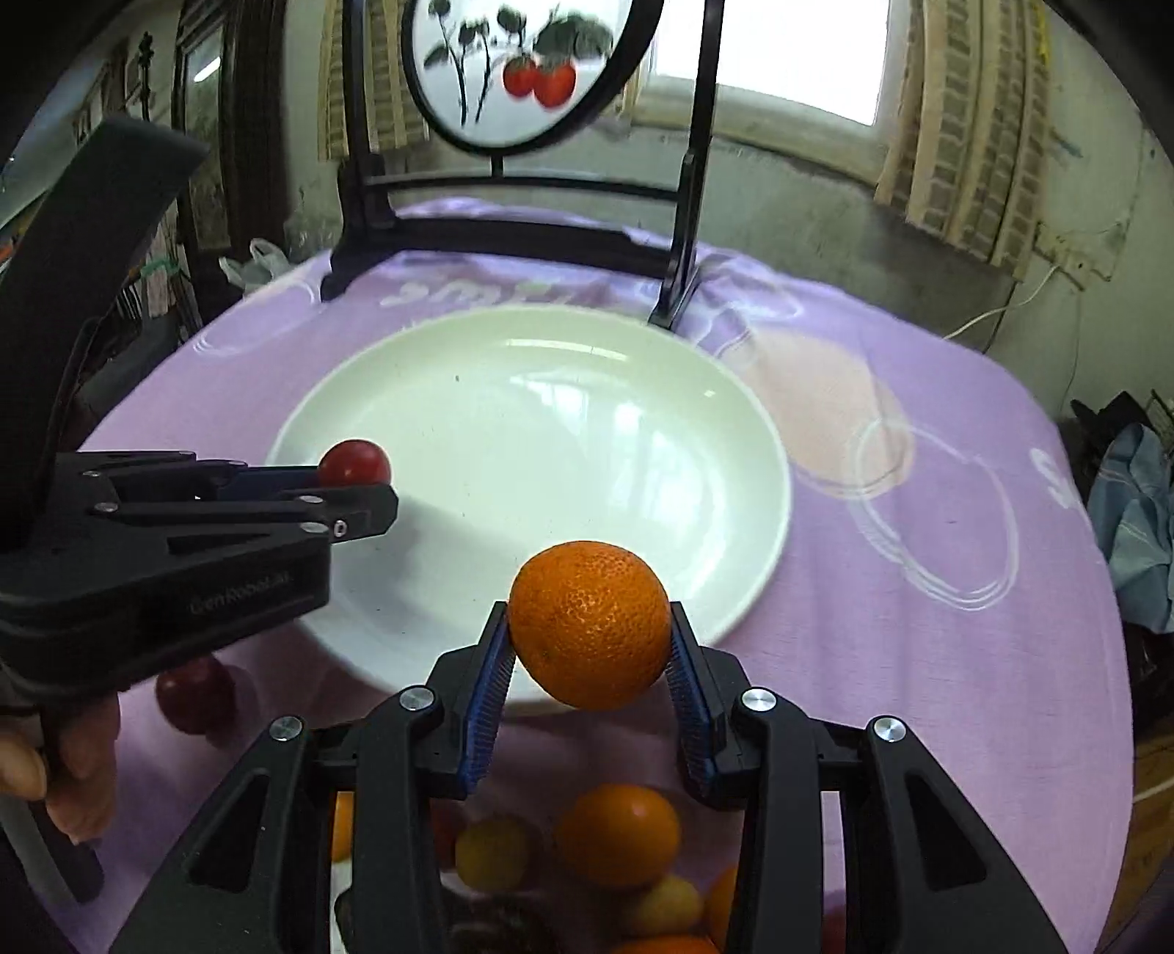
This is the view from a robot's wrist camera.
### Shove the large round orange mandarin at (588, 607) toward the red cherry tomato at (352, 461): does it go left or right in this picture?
left

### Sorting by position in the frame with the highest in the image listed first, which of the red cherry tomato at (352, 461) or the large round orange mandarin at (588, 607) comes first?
the red cherry tomato

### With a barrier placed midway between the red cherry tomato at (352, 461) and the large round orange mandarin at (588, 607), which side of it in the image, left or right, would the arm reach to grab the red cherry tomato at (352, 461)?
left

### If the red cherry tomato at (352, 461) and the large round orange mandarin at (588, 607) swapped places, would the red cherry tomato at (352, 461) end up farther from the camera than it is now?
no

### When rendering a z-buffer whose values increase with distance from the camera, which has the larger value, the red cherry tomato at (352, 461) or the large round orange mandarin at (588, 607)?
the red cherry tomato

